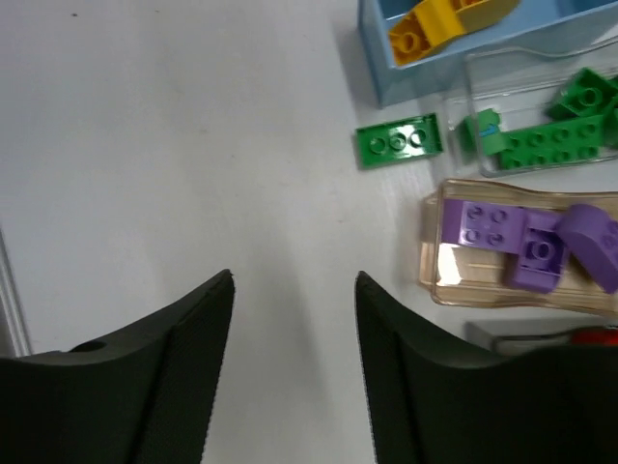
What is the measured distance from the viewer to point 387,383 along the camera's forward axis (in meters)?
0.091

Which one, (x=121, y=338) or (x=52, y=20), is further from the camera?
(x=52, y=20)

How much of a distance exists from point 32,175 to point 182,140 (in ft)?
0.463

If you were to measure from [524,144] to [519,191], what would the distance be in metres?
0.038

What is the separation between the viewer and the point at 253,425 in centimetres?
31.3

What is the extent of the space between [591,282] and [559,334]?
4.8 cm

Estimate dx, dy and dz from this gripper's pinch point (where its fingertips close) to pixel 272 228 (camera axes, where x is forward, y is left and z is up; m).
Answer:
(0.164, 0.024, 0.024)

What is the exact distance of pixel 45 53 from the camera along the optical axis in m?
0.333

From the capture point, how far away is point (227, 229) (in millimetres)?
317

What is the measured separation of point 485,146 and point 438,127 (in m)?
0.040

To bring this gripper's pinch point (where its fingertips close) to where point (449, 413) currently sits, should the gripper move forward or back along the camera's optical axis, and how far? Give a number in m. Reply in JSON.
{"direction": "back", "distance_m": 0.094}

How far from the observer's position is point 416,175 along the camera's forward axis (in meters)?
0.304

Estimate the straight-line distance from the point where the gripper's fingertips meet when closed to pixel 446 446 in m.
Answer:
0.095

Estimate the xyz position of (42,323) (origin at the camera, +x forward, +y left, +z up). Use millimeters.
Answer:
(330, 236, -75)

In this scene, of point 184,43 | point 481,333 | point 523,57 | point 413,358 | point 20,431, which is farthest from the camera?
point 184,43

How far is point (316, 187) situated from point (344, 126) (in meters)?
0.055

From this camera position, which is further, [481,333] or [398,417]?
[481,333]

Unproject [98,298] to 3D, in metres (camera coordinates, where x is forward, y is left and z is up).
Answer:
(0.326, 0.183, -0.052)

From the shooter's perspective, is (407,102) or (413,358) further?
(407,102)

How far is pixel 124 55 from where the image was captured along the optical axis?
0.327 m

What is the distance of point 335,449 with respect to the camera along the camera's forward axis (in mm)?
307

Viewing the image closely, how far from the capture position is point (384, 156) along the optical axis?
0.985 ft

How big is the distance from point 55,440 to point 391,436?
6.7cm

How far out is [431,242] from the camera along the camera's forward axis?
303 millimetres

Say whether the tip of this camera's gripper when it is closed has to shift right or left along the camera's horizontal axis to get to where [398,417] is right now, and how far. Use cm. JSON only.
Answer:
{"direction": "right", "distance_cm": 2.5}

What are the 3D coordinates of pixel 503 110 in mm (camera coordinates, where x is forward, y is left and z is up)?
(298, -155, 101)

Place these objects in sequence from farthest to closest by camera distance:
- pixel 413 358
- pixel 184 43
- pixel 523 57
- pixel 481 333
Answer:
1. pixel 184 43
2. pixel 481 333
3. pixel 523 57
4. pixel 413 358
